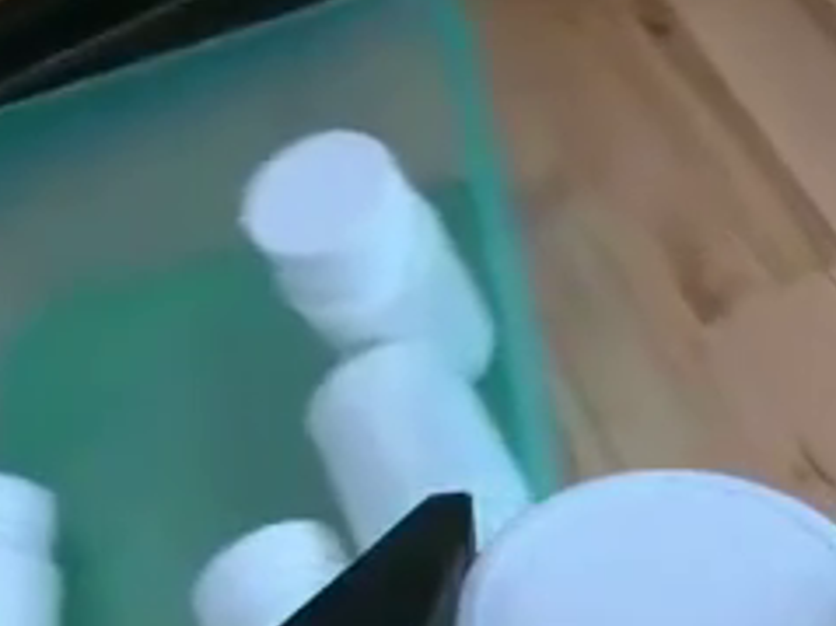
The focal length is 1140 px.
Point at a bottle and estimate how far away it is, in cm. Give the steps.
Position in the image: (344, 225)
Opposite edges: (302, 316), (439, 225)
Size in the image = sqrt((439 - 302)^2 + (316 - 225)^2) = 164 px
True size: about 3.7 cm
Distance = focal length * true size / size in the image = 1140 * 3.7 / 164 = 25.7 cm
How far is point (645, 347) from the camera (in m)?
0.298
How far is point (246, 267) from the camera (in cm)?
34.4
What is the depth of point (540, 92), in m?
0.357
